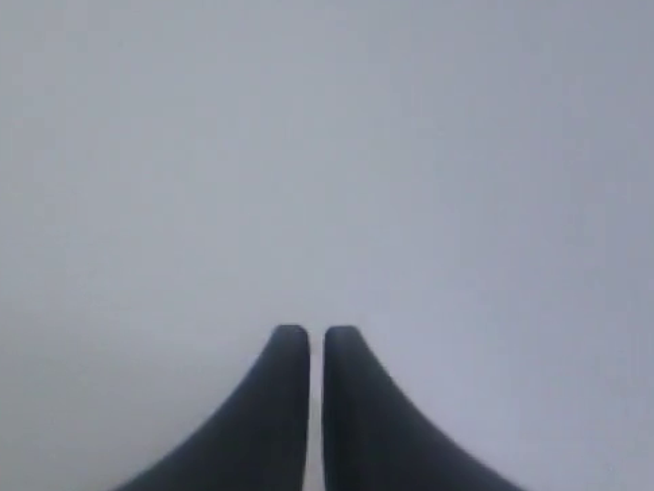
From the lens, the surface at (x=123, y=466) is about 684 mm away.
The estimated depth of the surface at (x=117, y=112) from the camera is 658 mm.
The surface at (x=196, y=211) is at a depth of 674 mm.
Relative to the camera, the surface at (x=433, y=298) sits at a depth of 704 mm.
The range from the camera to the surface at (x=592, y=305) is 721 mm.
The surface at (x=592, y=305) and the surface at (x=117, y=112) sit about 535 mm from each other.
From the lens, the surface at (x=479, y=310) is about 710 mm away.
